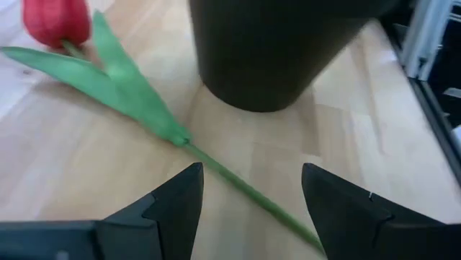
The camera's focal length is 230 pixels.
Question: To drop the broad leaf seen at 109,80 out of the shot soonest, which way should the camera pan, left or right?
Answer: right

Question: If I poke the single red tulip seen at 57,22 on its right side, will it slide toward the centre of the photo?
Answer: no

